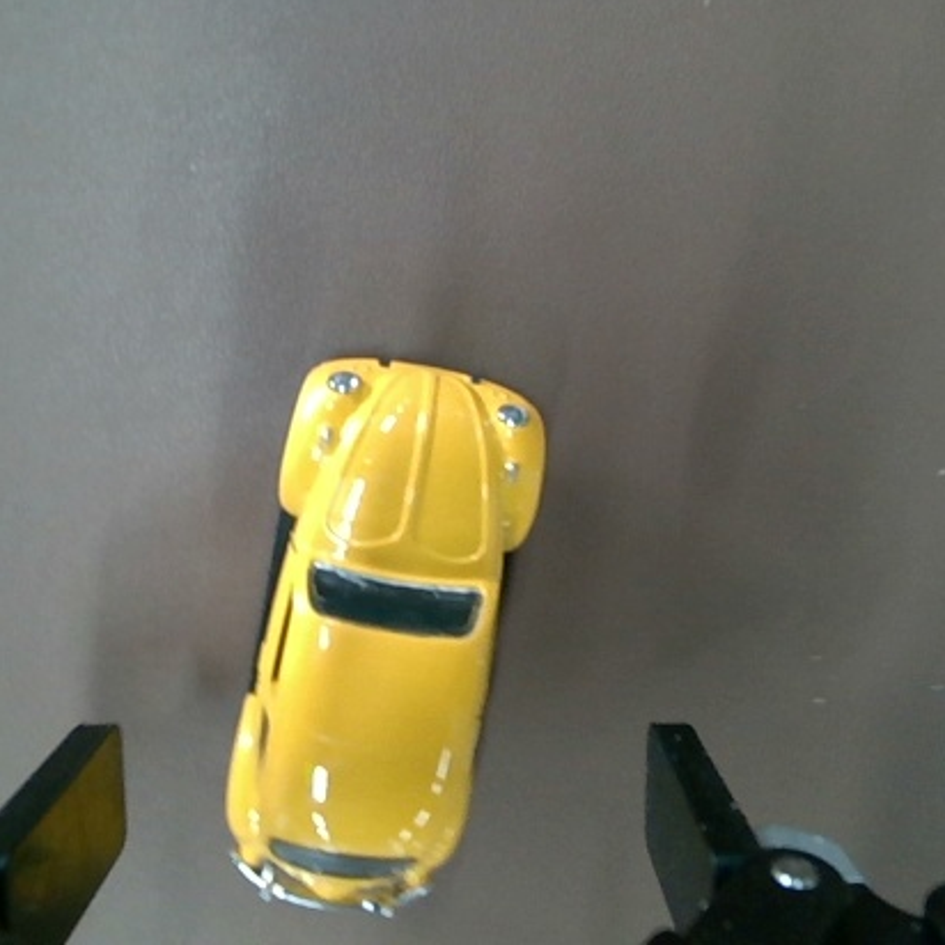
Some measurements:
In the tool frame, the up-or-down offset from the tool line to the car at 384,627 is 1.0 in up.
